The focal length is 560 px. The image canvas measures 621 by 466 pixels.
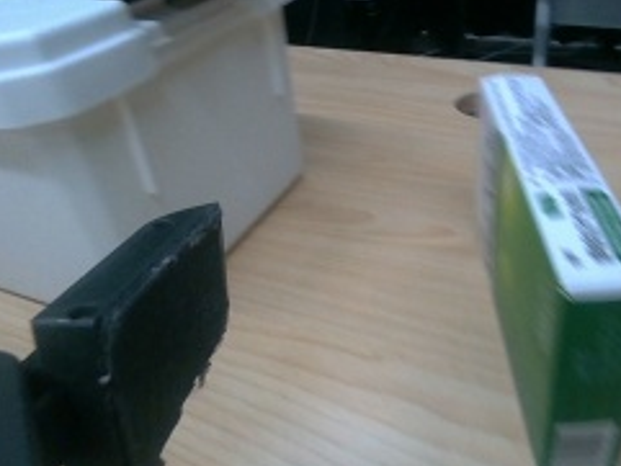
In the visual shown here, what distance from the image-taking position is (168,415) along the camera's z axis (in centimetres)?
8.0

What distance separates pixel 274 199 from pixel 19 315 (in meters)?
0.144

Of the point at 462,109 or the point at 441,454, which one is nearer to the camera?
the point at 441,454

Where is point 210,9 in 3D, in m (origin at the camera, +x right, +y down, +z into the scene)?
(-0.043, -0.099, 0.250)

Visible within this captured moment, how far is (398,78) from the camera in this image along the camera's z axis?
1.592ft

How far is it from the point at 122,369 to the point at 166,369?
0.011 meters

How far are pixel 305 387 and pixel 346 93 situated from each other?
297mm

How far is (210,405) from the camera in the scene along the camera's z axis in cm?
24.2

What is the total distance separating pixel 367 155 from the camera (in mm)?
384

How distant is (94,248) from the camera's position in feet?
0.804

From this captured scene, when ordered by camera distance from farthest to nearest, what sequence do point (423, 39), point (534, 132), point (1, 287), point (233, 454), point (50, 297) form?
1. point (423, 39)
2. point (1, 287)
3. point (50, 297)
4. point (233, 454)
5. point (534, 132)

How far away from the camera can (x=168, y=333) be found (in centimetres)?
7.9

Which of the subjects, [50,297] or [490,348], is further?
[50,297]

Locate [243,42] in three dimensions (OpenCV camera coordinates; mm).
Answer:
(-32, -95, 281)

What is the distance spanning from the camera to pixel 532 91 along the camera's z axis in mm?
224

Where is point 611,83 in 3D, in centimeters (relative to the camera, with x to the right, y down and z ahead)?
(24.5, -12.2, 42.2)

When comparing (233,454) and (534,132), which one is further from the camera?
(233,454)

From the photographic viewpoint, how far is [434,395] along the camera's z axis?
226 mm

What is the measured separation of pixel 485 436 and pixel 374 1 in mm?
1844

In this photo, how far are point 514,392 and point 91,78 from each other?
198mm

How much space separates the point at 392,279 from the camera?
0.283 metres

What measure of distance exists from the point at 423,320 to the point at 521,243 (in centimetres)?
8.7

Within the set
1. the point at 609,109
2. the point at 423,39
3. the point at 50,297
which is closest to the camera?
the point at 50,297
